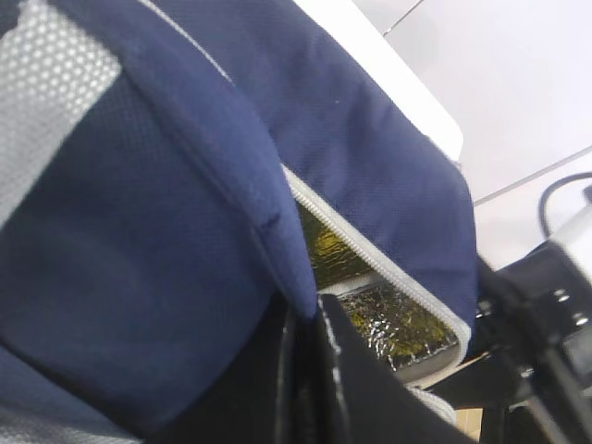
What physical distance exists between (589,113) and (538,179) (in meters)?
0.16

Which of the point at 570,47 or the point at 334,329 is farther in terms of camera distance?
the point at 570,47

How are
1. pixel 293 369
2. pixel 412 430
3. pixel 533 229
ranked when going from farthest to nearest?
pixel 533 229, pixel 293 369, pixel 412 430

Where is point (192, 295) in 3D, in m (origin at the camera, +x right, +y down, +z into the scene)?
(-0.026, 0.022, 0.114)

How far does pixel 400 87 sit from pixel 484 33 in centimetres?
16.6

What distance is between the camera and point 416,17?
0.76 m

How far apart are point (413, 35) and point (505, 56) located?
154 mm

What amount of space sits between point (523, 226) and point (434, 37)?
474 millimetres

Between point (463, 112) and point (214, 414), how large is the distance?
86.5 cm

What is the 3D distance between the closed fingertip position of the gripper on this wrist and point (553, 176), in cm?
91.5

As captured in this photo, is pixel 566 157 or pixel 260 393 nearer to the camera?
pixel 260 393

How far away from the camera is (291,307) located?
0.344ft

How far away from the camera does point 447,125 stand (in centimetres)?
76.6

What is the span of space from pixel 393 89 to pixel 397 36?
0.14 meters

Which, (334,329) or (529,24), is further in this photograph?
(529,24)

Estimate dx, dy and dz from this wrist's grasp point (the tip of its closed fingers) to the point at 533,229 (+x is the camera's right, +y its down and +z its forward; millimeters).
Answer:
(510, 14, 872)

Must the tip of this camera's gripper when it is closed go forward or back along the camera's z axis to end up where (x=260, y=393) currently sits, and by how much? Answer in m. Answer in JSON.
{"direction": "back", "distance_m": 0.041}

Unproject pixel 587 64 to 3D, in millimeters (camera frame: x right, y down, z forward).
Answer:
(460, -225, 723)

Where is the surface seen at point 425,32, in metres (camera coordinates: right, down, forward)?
(0.217, -0.293, 0.770)

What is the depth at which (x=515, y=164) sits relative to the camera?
2.930 ft

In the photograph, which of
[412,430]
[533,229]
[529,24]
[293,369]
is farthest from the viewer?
[533,229]

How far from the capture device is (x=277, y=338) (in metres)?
0.10

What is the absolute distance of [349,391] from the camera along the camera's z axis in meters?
0.08

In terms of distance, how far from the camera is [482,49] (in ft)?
2.50

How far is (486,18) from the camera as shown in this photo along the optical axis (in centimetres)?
72.4

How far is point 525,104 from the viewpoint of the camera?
2.639ft
